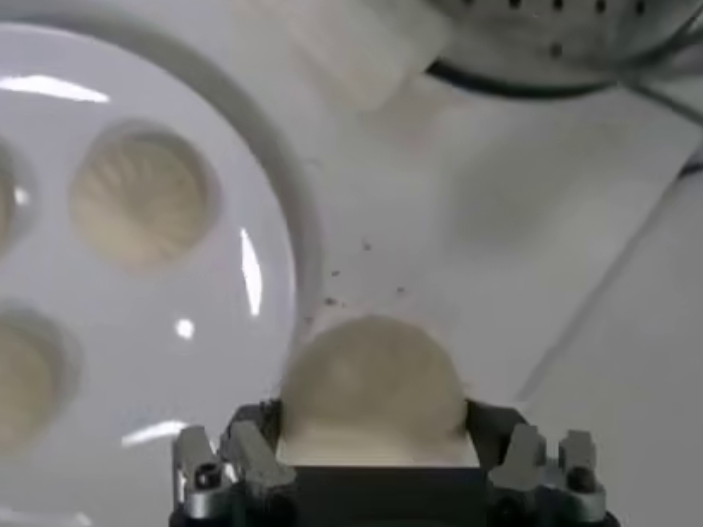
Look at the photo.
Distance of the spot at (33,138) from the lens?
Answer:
The spot at (33,138) sits about 357 mm away.
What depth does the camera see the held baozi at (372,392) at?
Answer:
Depth: 222 mm.
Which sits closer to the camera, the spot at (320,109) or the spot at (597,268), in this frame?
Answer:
The spot at (320,109) is closer.
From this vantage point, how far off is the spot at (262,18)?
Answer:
Approximately 384 mm.
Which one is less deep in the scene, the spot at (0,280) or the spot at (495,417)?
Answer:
Looks like the spot at (495,417).
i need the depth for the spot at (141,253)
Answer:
About 392 mm.
